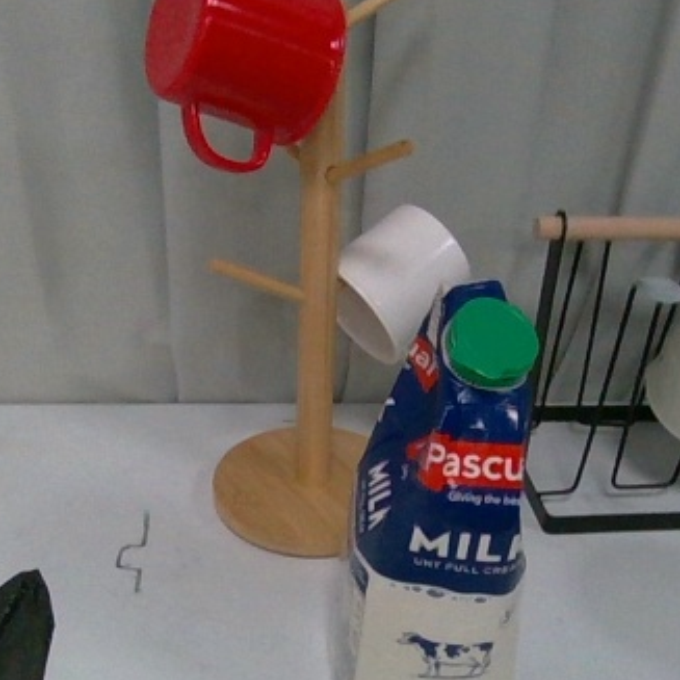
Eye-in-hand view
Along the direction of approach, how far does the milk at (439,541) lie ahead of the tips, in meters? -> 0.146
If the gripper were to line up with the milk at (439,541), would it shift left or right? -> right
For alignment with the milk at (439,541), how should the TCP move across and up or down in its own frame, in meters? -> right: 0.039, down: 0.114
